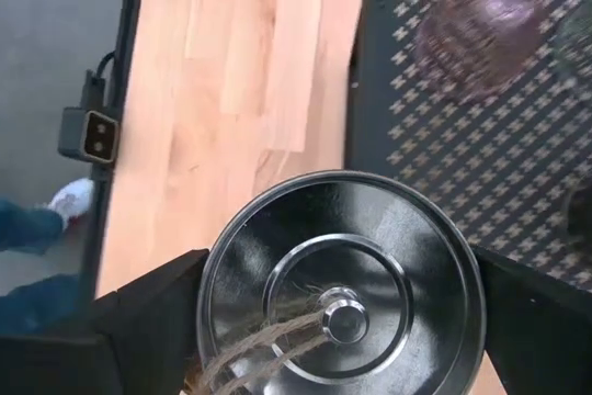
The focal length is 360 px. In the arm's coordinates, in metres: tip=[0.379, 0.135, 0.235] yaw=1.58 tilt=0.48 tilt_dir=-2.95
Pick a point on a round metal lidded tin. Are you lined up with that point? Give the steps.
Round metal lidded tin: at (338, 286)
Spot straight below the gripper: (335, 261)
Error right in the image ≈ 0.001 m
Error up in the image ≈ -0.006 m
Image right, in the arm's axes = (cos(yaw), sin(yaw)) = (cos(1.58), sin(1.58)) = (-0.009, 1.000)
Image up, in the arm's axes = (-sin(yaw), cos(yaw)) = (-1.000, -0.009)
Move = error right × image right + error up × image up = 0.001 × (-0.009, 1.000) + (-0.006) × (-1.000, -0.009) = (0.006, 0.001) m
New position = tip + move = (0.379, 0.135) + (0.006, 0.001) = (0.385, 0.136) m
Distance to move = √(0.006² + 0.001²) = 0.006 m
Lined up (within 0.02 m)? 0.006 < 0.02, so yes
